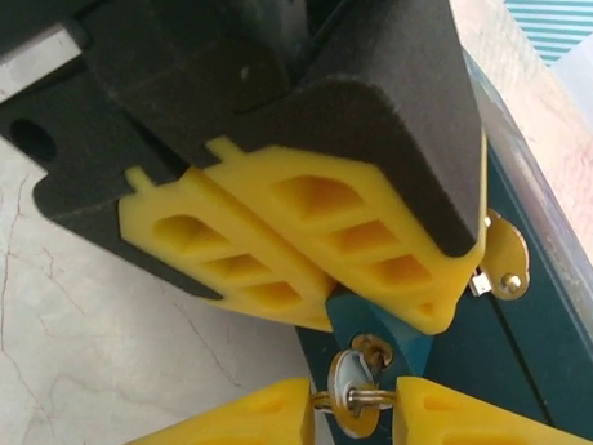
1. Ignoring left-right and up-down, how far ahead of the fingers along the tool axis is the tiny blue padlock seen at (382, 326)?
Measured along the approach axis, the fingertips are short of the tiny blue padlock seen at (382, 326) by 0.7 cm.
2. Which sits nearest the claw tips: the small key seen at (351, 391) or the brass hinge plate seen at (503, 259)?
Given the small key seen at (351, 391) and the brass hinge plate seen at (503, 259), the closer one to the gripper is the small key.
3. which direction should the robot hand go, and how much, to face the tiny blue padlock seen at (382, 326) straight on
The gripper is lined up with the tiny blue padlock seen at (382, 326) once it moves 0.5 cm to the right and 1.3 cm up.
